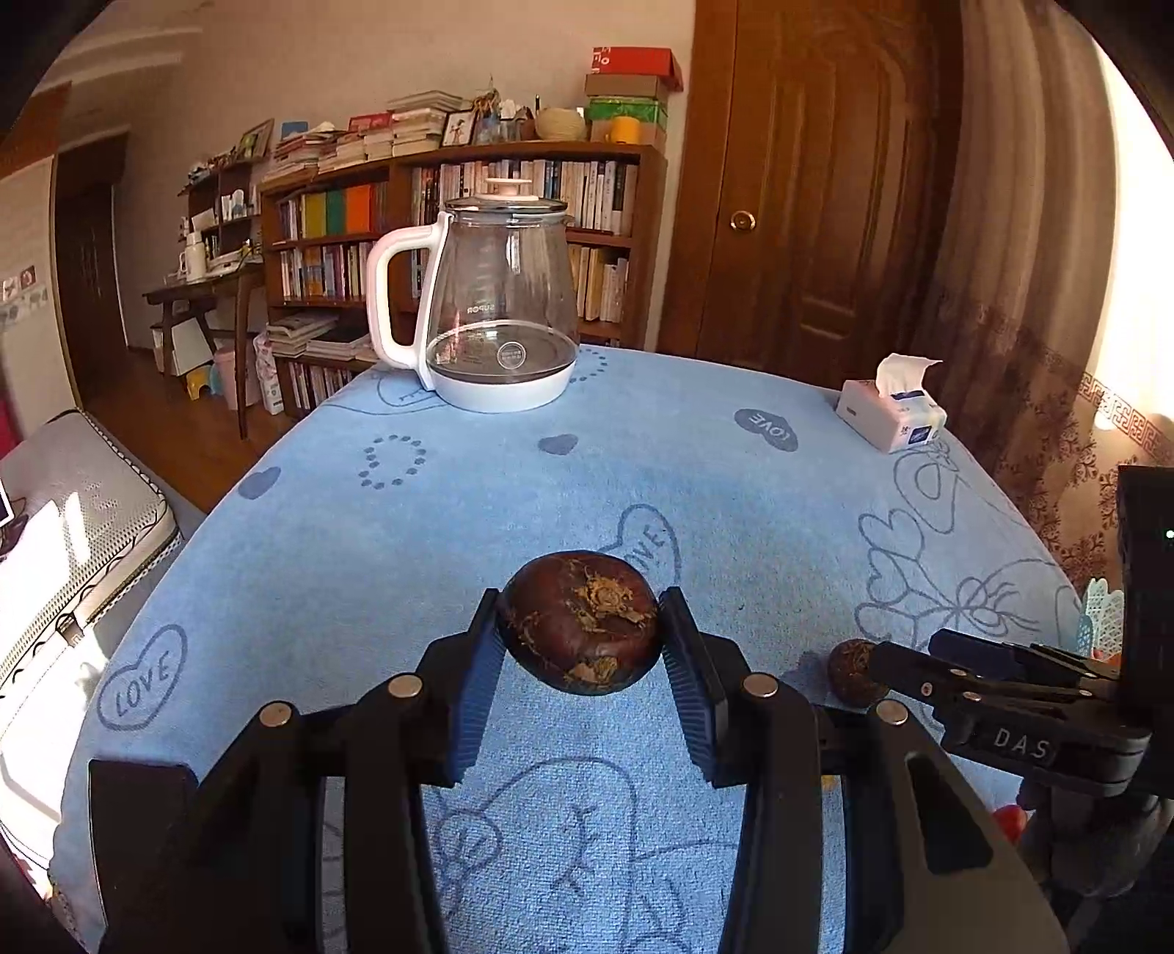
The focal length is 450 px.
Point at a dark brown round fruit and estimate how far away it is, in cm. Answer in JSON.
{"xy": [577, 614], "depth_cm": 10.0}
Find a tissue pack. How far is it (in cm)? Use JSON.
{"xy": [907, 419], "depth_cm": 38.7}
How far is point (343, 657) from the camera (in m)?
0.188
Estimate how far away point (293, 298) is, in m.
1.523
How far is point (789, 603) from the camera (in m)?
0.245
